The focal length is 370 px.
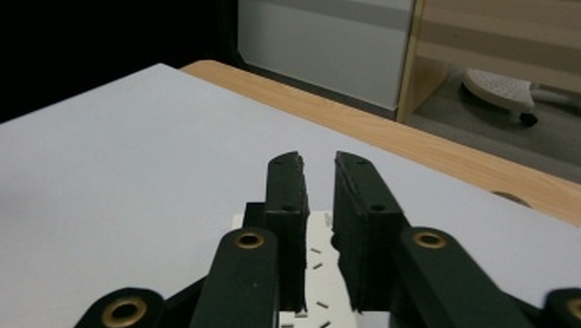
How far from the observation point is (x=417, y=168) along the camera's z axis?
38.5cm

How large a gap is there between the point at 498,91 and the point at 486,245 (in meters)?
1.60

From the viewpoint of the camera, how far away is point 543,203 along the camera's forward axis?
1.216ft

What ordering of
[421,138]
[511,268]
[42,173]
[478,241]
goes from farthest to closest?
[421,138] > [42,173] > [478,241] > [511,268]

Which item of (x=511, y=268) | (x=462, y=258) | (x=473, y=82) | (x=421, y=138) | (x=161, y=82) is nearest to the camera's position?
(x=462, y=258)

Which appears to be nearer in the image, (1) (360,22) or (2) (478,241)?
(2) (478,241)

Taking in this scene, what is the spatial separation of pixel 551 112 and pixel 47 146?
1.97 meters

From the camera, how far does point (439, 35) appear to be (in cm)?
134.1

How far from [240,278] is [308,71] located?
169.5 cm

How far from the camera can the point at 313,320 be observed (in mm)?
226

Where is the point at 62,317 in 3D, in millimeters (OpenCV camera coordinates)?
(-160, 108, 254)

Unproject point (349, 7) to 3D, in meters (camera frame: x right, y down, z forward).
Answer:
(0.234, -0.629, 1.453)

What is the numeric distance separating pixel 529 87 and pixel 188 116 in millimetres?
1895

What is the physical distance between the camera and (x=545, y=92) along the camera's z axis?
1.84m

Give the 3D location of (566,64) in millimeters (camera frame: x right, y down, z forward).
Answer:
(905, -327, 1192)

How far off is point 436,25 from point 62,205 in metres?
1.35

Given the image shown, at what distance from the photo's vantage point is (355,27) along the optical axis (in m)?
1.47

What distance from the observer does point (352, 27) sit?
4.861ft

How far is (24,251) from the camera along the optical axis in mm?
300

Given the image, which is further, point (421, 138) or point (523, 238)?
point (421, 138)

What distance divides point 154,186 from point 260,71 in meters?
1.56

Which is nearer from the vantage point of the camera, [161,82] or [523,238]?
[523,238]

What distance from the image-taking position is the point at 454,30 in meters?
1.31
